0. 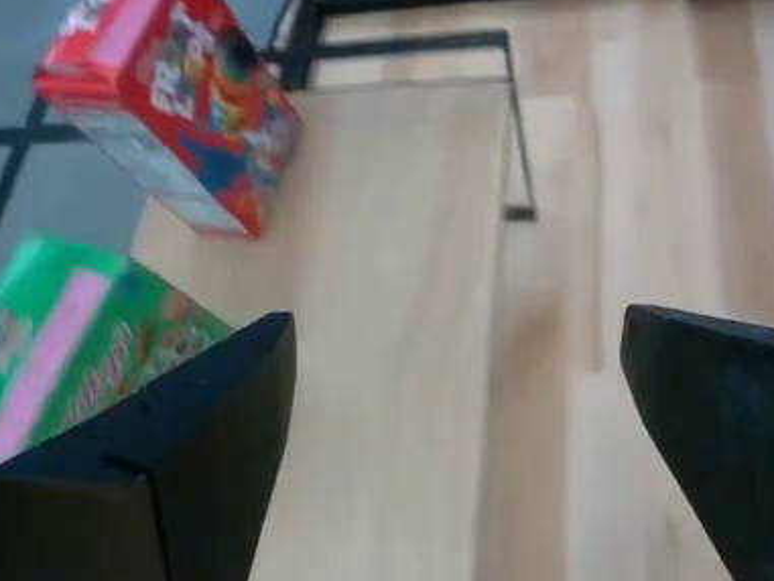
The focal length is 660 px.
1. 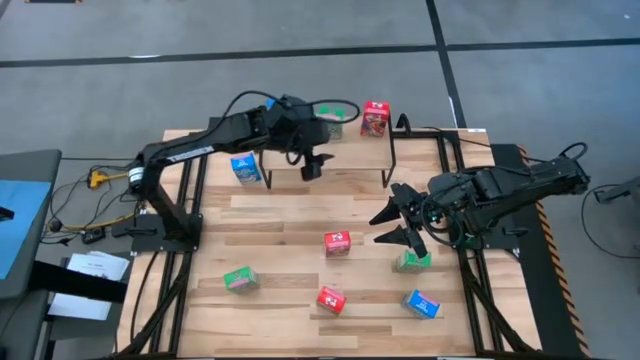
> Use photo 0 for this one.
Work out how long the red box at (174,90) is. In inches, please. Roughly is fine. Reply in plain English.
The longest side of the red box at (174,90) is approximately 5 inches.
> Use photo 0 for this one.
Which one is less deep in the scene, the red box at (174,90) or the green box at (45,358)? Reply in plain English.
Of the red box at (174,90) and the green box at (45,358), nearest the camera position is the green box.
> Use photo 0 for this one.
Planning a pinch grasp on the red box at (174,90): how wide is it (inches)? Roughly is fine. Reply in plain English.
The real width of the red box at (174,90) is roughly 3 inches.
